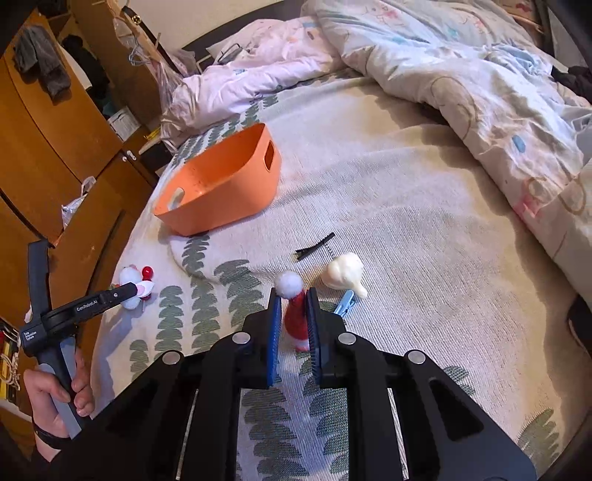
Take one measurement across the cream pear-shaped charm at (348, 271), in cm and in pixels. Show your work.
Actual span: about 2.9 cm
Edges: (342, 289), (355, 253)
Apparent span = sqrt((355 - 342)^2 + (289 - 253)^2) = 38 px
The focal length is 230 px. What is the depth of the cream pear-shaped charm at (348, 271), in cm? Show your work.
Depth = focal length * actual span / apparent span = 230 * 2.9 / 38 = 17.6 cm
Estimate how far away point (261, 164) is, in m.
0.255
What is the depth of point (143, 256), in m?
0.345
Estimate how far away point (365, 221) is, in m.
0.212
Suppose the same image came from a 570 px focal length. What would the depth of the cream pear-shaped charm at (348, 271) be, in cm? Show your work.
Depth = focal length * actual span / apparent span = 570 * 2.9 / 38 = 43.5 cm
